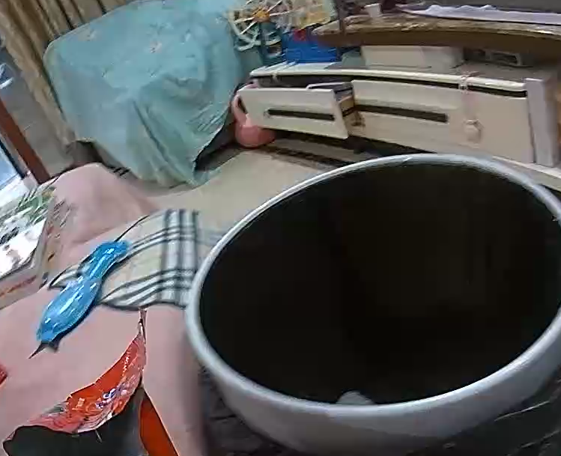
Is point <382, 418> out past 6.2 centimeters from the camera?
yes
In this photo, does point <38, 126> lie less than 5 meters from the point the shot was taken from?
yes
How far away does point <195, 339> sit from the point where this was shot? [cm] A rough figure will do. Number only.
20
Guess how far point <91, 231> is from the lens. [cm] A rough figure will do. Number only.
48
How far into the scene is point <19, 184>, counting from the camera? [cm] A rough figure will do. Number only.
329
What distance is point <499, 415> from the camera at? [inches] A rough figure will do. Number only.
5
